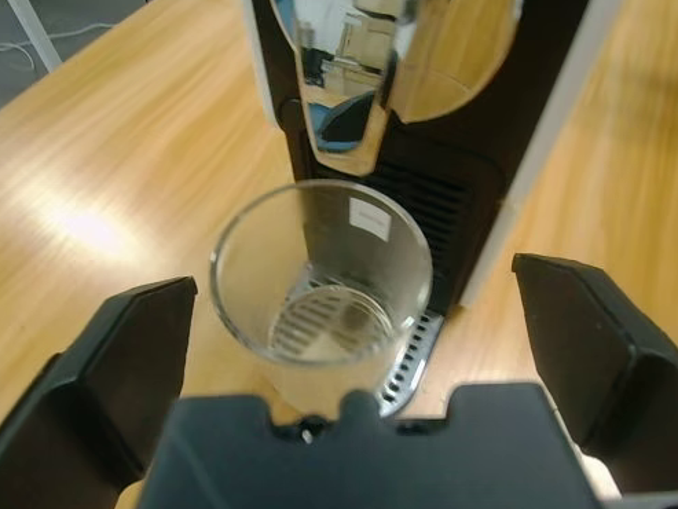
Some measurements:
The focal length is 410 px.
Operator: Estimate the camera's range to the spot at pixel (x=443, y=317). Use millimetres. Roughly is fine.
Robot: 213 millimetres.
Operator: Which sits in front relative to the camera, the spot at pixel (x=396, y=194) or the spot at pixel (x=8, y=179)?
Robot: The spot at pixel (x=396, y=194).
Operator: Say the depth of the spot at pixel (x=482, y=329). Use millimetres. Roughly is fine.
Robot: 236 millimetres.
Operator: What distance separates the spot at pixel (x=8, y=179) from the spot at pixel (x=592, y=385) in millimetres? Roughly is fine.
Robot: 391 millimetres.
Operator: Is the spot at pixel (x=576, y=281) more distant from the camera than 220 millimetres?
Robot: Nope.
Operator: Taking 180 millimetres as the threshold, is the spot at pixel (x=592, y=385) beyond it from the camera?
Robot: Nope.
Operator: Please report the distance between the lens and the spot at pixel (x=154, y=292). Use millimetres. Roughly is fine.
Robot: 100 millimetres.
